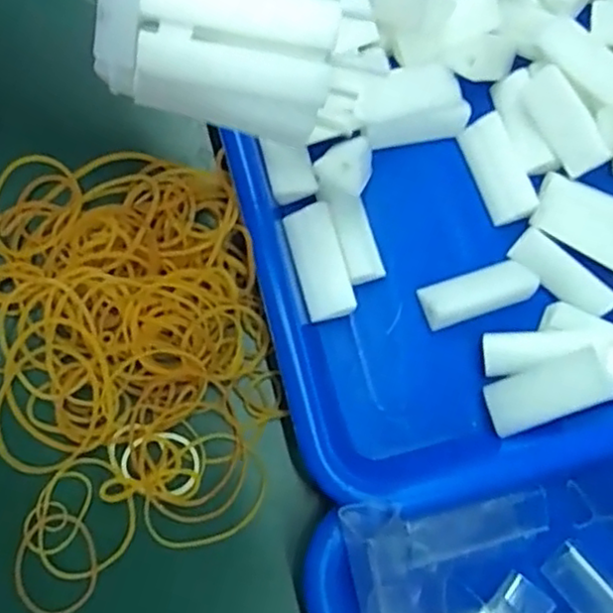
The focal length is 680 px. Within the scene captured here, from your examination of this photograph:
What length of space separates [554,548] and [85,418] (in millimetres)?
190

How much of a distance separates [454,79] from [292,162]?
77mm

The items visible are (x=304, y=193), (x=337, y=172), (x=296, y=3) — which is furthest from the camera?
(x=304, y=193)

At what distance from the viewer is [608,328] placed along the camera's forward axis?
275 mm

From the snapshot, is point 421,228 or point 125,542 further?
point 421,228

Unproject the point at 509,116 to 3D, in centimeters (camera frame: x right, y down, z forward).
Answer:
(8.8, -8.3, 29.5)

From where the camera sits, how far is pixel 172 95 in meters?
0.16

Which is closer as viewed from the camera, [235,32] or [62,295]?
[235,32]

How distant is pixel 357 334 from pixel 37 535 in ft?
0.48

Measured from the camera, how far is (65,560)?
0.835 ft

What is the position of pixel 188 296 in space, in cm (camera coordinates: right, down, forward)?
(-4.5, -0.4, 26.1)

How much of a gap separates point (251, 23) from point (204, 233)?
120mm

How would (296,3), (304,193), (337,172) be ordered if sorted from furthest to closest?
(304,193) > (337,172) > (296,3)

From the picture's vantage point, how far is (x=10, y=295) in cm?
26.6

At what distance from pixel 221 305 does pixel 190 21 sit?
0.422ft

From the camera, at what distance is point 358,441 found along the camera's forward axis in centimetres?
26.8

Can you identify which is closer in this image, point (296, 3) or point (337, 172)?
point (296, 3)

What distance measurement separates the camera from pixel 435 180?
0.979 feet

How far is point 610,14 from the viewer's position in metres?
0.29

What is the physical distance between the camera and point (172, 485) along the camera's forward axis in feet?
0.86

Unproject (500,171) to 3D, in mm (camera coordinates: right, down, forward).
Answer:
(84, -59, 295)

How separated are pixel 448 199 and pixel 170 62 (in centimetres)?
17.1

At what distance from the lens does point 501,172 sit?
29.5 centimetres
